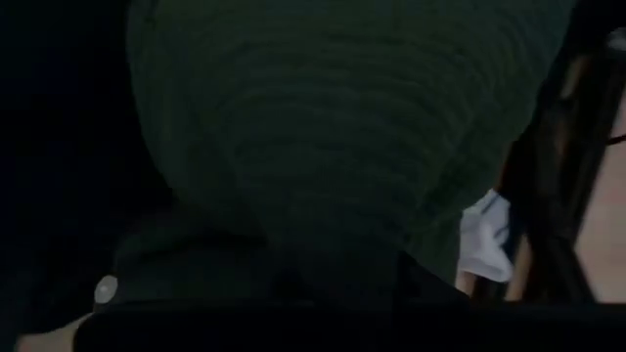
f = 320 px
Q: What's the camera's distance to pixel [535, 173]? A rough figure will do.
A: 0.27 meters
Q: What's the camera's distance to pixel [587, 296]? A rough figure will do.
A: 0.21 meters
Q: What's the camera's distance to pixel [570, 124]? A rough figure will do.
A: 0.26 meters
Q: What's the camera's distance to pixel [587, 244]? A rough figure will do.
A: 0.30 meters
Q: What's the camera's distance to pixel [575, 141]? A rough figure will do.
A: 0.27 meters
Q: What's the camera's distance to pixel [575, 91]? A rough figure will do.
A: 0.26 meters
